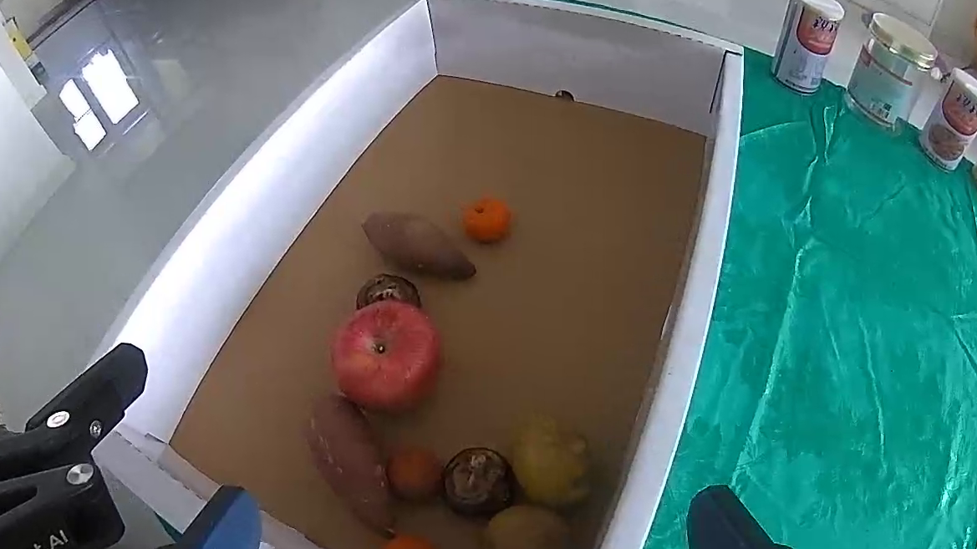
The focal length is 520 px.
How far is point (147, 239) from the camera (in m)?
1.251
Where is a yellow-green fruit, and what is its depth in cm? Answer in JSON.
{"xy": [526, 542], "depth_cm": 24.7}
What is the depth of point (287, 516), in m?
0.293
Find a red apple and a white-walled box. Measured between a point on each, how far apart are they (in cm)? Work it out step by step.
Red apple: pixel (386, 350), depth: about 29.3 cm
White-walled box: pixel (679, 78), depth: about 38.0 cm
Difference in the image plane: about 32.6 cm
Depth difference = 38.0 - 29.3 = 8.7 cm
Total distance = sqrt(difference in the image plane^2 + depth difference^2) = sqrt(32.6^2 + 8.7^2) = 33.7 cm
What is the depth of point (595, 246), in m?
0.370
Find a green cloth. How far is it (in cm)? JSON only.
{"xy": [911, 407], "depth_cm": 28.6}
